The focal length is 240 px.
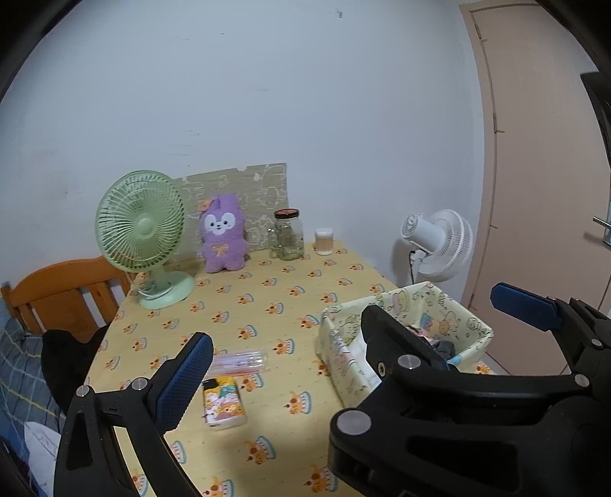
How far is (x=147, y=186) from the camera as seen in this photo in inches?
14.43

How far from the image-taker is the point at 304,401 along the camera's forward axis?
0.929 ft

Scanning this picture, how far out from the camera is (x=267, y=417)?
0.854 feet

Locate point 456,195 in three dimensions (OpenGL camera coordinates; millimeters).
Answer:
(732, 355, -960)

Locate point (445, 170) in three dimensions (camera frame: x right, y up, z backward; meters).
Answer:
(0.627, 0.444, -0.881)

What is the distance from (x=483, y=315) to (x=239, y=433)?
142.4 cm

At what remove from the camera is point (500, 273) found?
0.948 m

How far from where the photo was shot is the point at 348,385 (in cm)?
23.6

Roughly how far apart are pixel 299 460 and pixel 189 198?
70.4 centimetres

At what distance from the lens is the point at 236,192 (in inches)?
26.66

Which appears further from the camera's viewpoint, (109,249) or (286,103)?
(286,103)

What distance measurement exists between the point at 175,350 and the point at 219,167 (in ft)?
1.716

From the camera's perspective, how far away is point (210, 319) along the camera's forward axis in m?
0.452

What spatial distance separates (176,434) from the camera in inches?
8.62

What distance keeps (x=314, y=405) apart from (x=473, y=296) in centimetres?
132.6

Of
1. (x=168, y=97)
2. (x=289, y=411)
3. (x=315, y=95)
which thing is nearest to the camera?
(x=289, y=411)

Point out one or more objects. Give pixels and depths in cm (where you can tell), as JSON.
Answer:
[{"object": "clear packet", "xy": [239, 361]}, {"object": "basket", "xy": [344, 363], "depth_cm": 23.7}, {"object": "purple plush toy", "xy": [223, 237], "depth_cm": 61.5}, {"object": "door", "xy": [554, 172]}, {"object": "glass jar", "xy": [290, 235]}, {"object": "printed packet", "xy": [223, 401], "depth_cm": 25.4}]

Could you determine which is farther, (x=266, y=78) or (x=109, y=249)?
(x=266, y=78)
